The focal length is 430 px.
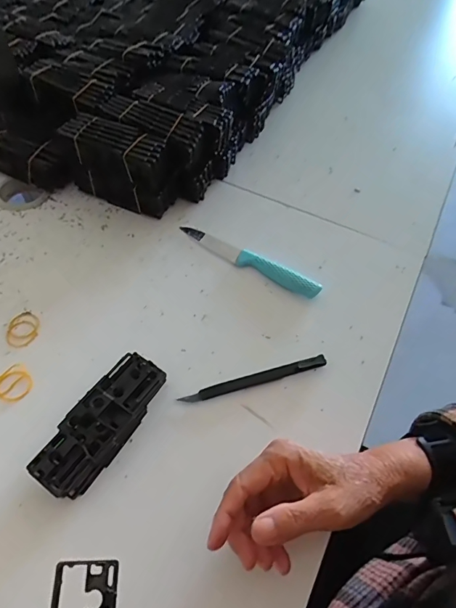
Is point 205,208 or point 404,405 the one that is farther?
point 404,405

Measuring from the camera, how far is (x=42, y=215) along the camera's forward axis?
536 mm

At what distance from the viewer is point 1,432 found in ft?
1.234

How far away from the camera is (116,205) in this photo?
54.9 centimetres

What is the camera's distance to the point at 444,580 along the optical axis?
1.123ft

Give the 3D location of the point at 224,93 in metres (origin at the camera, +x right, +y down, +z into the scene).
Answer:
(-0.004, -0.274, 0.556)

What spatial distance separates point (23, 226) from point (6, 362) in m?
0.189

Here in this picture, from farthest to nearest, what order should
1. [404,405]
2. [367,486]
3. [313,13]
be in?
[404,405]
[313,13]
[367,486]

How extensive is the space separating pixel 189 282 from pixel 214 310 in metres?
0.048

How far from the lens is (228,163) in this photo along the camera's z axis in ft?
1.893

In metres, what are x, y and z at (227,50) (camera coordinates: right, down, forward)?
(-0.001, -0.367, 0.620)

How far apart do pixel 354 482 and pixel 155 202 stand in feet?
1.224

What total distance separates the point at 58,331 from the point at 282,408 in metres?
0.239

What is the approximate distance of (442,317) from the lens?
144.7cm

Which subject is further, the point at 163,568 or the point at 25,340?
the point at 25,340

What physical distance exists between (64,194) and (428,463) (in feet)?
1.663

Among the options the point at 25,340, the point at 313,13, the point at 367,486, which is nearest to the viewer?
the point at 367,486

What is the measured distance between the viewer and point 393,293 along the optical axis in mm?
572

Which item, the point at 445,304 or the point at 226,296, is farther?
the point at 445,304

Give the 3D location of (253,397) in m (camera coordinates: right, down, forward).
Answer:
(0.024, 0.088, 0.401)

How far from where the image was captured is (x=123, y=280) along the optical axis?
1.576ft

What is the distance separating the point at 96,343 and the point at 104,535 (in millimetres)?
174

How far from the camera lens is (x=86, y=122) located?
496mm
